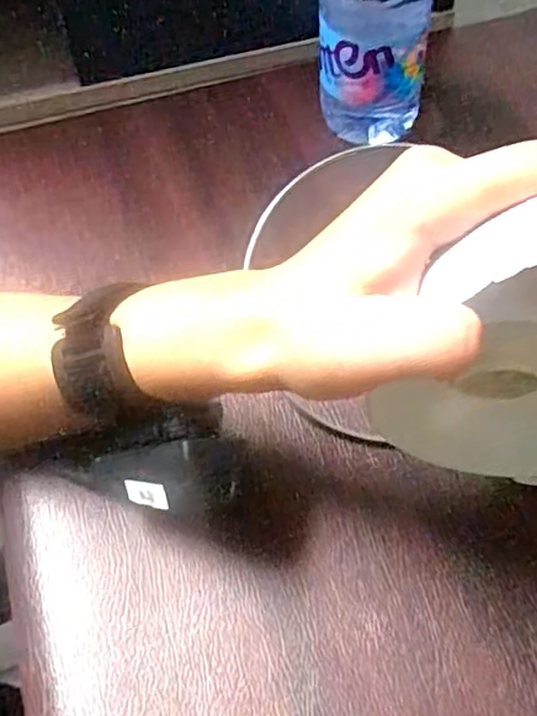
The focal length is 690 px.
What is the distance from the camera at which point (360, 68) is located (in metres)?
0.439

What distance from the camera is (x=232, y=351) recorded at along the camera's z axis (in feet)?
0.788

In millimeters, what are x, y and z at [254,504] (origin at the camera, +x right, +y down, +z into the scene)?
(-6, 73, 347)

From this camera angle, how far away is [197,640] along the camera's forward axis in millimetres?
312

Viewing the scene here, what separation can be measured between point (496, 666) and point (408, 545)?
0.063 metres

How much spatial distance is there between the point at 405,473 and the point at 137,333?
160 millimetres

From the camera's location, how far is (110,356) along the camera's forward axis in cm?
27.0

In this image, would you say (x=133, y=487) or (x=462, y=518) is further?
(x=462, y=518)

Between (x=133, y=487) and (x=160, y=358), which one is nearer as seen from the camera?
(x=160, y=358)

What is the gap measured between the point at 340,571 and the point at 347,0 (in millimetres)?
336

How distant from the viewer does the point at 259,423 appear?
1.200ft

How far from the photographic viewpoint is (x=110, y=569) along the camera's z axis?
332 mm

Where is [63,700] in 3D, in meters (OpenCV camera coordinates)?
(-0.085, 0.143, 0.301)

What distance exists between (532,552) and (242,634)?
139mm

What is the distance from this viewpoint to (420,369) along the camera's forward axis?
0.184 meters

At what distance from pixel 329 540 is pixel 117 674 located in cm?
10.9

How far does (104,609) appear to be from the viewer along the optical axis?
0.322 metres

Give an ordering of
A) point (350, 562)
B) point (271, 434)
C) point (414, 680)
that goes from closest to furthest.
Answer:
1. point (414, 680)
2. point (350, 562)
3. point (271, 434)

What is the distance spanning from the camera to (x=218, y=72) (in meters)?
0.537

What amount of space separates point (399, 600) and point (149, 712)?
0.381ft

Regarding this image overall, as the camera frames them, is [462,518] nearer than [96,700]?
No

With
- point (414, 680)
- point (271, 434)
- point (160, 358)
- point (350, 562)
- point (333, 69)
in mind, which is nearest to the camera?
point (160, 358)

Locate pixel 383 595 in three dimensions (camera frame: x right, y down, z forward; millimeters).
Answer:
(53, 109, 316)
